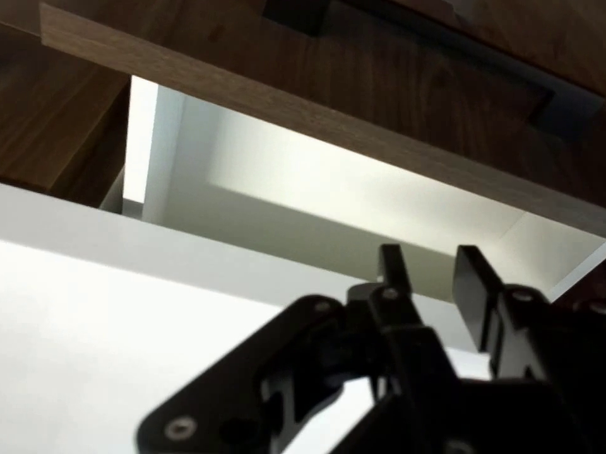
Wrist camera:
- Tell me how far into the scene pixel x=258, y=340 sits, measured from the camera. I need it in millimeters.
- Estimated at 107 mm.
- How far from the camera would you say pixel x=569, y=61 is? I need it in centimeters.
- 53.1 cm.
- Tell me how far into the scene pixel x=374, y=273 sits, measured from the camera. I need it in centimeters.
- Around 45.4 cm.
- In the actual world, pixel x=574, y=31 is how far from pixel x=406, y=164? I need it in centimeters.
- Just about 45.4 cm.
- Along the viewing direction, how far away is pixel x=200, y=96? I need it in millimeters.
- Somewhere near 223 mm.
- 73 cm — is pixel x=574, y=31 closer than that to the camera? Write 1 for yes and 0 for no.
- 1
